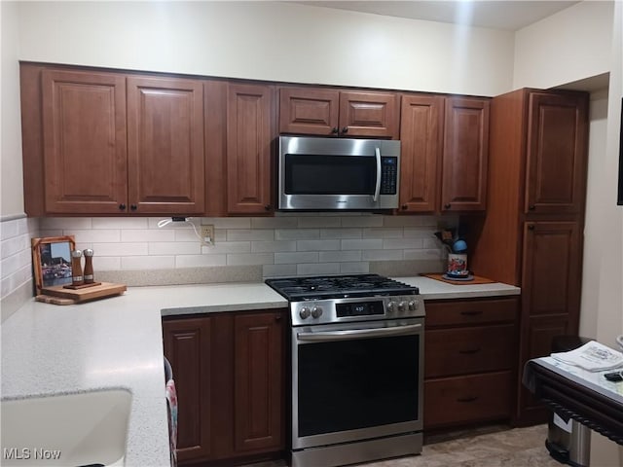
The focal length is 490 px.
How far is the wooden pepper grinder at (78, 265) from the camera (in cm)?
249.8
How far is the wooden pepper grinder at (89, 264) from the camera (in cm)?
256.2
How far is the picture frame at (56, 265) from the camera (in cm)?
255.3
